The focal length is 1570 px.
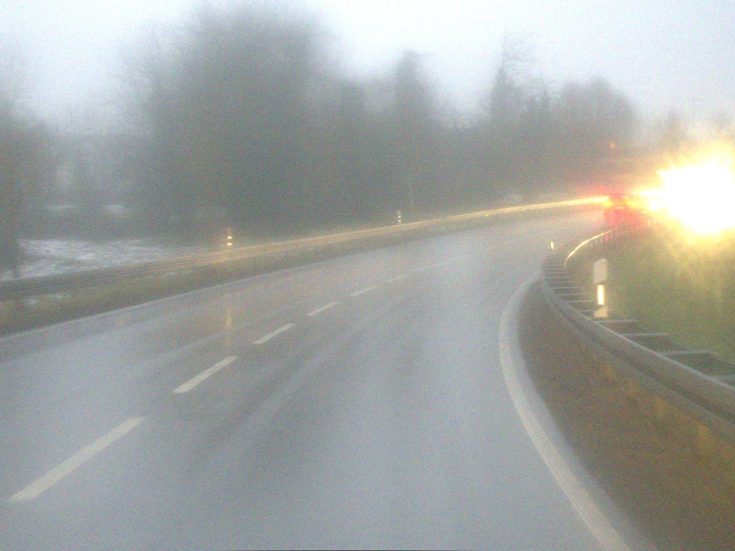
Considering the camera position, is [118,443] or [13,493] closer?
[13,493]

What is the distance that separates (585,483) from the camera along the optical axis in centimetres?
1013

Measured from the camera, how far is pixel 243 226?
132ft

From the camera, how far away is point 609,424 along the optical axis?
1425cm

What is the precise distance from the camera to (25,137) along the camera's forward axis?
36458 millimetres

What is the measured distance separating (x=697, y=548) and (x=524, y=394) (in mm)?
7377

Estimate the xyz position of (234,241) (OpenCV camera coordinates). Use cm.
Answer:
(-340, -87, 4026)

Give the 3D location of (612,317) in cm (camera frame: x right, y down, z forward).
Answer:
(231, 40, 1487)

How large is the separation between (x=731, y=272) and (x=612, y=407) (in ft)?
68.4

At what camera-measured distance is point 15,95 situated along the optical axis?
36382mm

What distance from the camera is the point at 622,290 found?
14842mm

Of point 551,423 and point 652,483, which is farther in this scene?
point 551,423

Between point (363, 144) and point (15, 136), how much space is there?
98.5ft

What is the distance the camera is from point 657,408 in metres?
15.4

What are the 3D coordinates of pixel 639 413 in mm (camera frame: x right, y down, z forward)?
(2561, 1287, 14863)

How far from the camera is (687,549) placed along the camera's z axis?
8241 millimetres

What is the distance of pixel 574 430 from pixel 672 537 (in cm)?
442

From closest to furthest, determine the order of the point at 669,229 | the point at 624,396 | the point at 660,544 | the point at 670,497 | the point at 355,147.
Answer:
the point at 660,544 → the point at 670,497 → the point at 669,229 → the point at 624,396 → the point at 355,147

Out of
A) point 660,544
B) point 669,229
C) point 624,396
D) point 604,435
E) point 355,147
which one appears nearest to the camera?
point 660,544

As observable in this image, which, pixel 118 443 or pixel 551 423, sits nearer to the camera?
pixel 118 443

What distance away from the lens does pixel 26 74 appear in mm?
36356

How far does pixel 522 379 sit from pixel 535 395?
1.72m

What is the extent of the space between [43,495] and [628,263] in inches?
285
